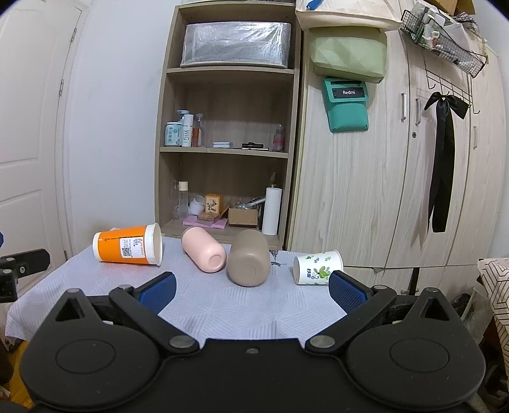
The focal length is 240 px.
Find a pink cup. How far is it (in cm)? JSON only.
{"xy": [204, 250], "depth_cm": 42.0}
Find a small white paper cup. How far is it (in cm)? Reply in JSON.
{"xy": [311, 268], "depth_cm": 39.7}
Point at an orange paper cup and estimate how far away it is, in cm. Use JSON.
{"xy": [138, 244], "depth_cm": 39.1}
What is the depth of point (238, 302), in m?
0.355
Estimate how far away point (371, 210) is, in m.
0.724
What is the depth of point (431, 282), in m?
0.799
